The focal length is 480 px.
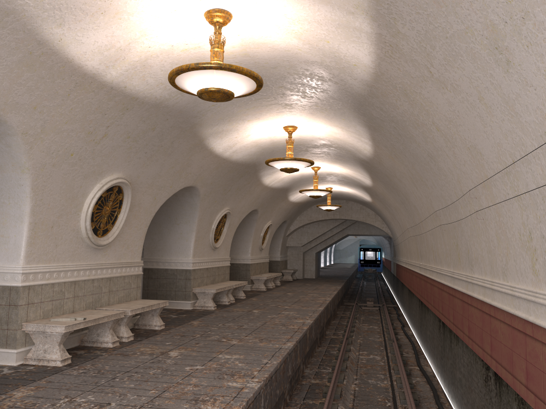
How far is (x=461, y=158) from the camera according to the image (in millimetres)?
5084

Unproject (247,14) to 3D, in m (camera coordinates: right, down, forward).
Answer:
(-0.27, -2.04, 5.18)

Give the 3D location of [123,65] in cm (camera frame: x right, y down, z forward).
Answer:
(-179, -166, 580)

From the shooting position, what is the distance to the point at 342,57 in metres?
5.60

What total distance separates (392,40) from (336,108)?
140 inches

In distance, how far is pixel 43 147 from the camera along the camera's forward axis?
5.92 m

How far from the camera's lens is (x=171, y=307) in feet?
39.4

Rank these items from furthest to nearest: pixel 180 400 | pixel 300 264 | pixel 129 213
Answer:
1. pixel 300 264
2. pixel 129 213
3. pixel 180 400

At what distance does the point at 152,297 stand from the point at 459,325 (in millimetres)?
7696

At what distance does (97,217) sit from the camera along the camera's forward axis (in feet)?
25.1

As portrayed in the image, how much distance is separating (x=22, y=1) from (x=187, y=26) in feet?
5.67

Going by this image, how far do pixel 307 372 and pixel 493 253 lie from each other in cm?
618

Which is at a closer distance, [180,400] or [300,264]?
[180,400]

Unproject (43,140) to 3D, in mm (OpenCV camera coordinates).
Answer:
(-2768, -778, 5847)

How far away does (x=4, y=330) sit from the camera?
20.0 ft

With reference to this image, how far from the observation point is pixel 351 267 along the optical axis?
45.8 metres

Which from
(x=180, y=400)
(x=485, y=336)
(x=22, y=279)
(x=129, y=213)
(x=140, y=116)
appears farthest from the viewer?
(x=129, y=213)

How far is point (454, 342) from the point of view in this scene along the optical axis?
7.97 meters

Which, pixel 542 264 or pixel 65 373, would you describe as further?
pixel 65 373

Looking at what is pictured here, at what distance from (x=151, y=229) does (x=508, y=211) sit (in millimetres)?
9528

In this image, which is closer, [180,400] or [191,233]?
[180,400]

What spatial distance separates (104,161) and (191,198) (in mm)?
4316

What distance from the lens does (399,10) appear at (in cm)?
378
